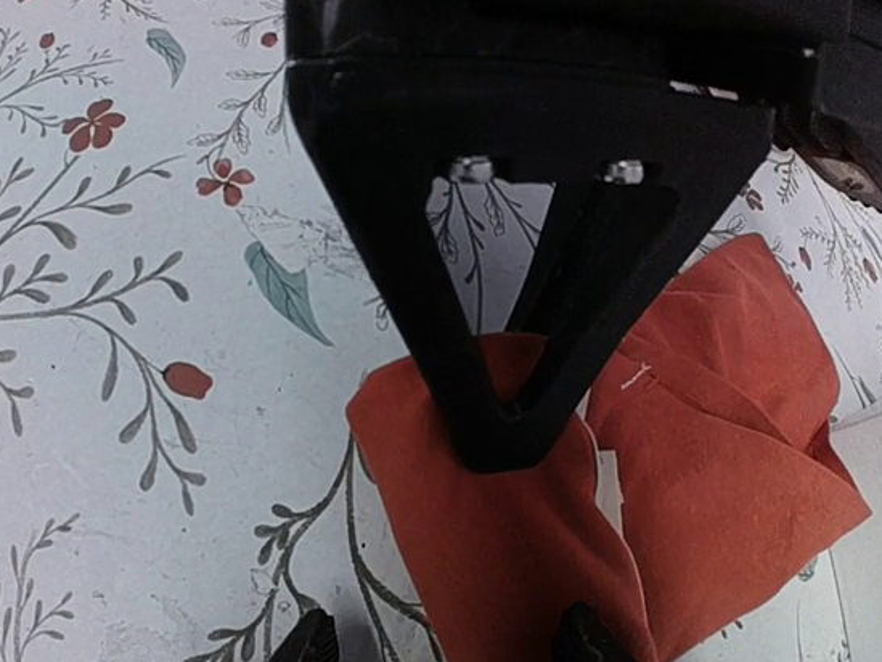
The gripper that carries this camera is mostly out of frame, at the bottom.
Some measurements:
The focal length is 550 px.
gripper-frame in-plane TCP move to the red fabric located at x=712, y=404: right: 7.0 centimetres and up: 1.9 centimetres
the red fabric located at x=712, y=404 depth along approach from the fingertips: 5.0 centimetres
